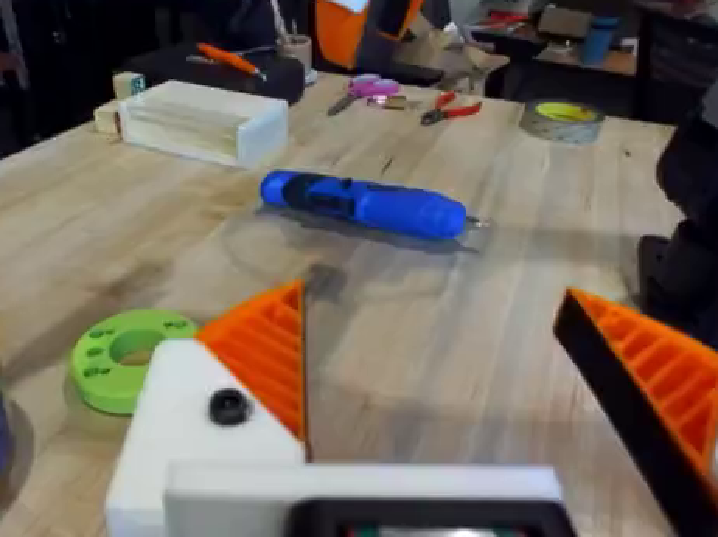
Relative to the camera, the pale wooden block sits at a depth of 68.7 cm.
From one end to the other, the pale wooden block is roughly 21.4 cm.
